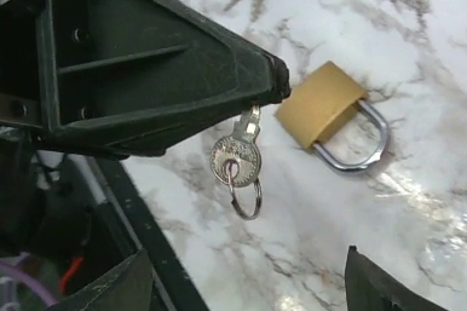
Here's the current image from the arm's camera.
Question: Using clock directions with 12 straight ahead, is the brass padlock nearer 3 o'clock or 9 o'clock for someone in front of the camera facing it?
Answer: 9 o'clock

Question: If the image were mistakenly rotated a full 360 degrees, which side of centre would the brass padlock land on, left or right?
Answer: right

